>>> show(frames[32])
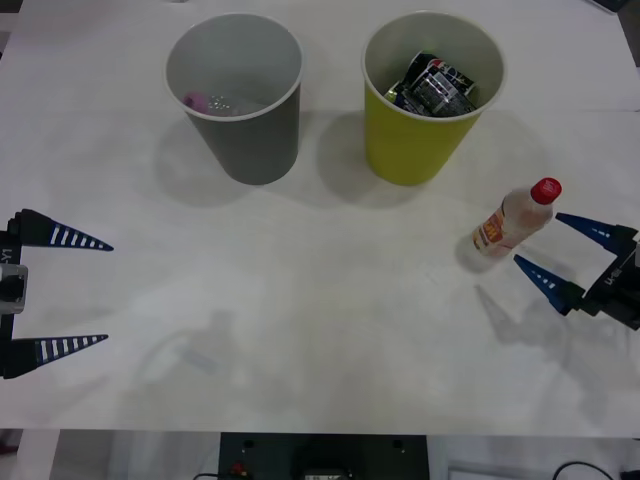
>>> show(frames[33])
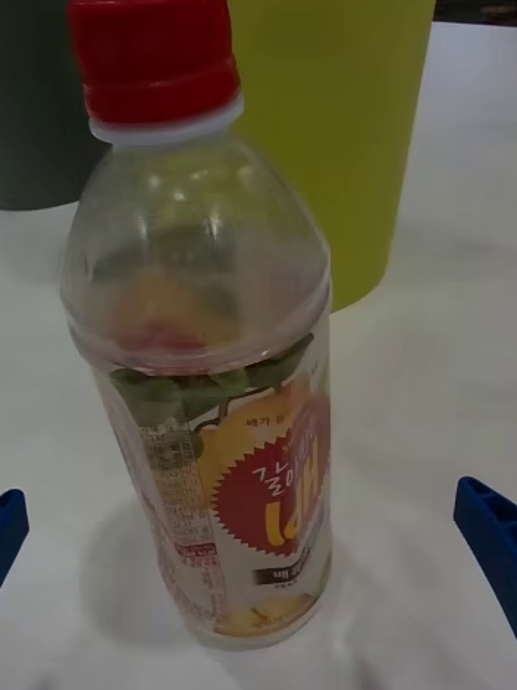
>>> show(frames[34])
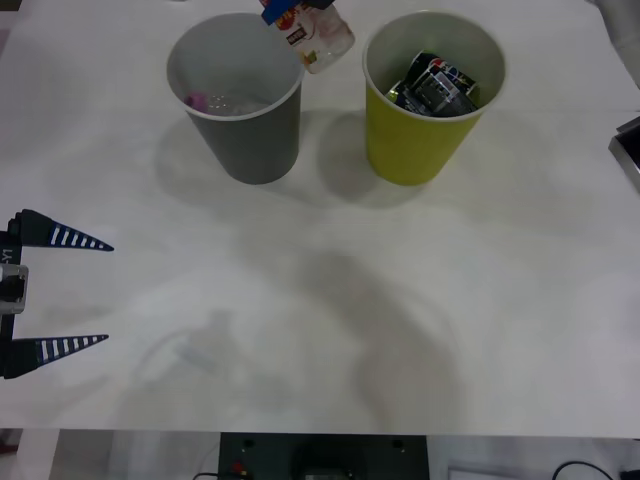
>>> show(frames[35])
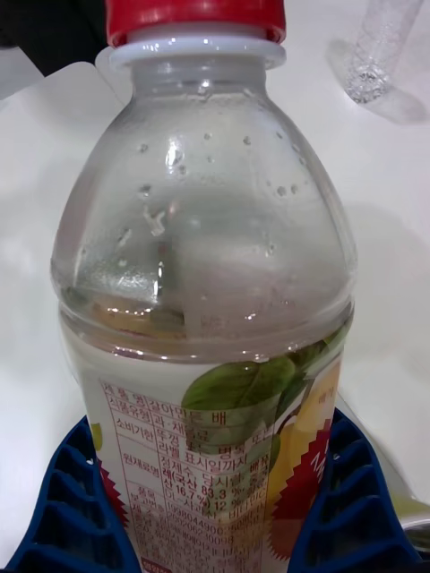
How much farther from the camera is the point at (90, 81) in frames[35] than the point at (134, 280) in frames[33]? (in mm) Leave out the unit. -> 530
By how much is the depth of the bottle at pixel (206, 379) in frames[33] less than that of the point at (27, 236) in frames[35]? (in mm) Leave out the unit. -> 426
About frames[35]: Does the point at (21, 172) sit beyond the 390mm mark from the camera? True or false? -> true
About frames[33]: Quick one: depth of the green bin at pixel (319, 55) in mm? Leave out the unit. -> 251
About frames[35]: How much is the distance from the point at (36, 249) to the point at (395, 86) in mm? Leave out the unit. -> 660
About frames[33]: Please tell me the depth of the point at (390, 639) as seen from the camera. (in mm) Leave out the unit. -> 214
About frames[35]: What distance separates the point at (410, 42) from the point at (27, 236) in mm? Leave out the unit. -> 757
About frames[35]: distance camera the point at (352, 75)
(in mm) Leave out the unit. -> 588
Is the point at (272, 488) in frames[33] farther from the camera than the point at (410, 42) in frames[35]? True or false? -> false
